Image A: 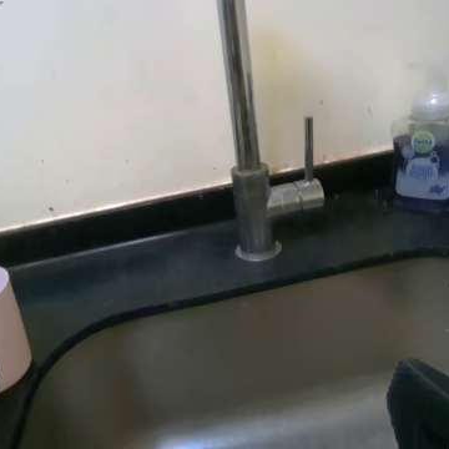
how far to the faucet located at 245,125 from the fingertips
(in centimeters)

The gap is 30.8 centimeters.

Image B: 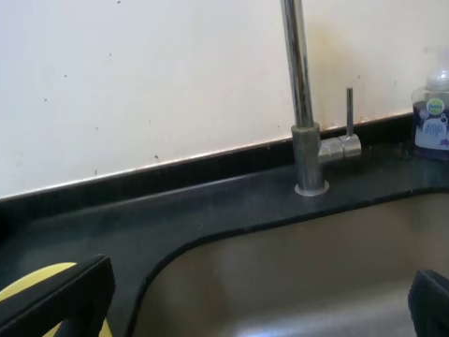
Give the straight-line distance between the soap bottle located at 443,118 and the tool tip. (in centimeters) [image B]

That's about 43.8 centimeters.

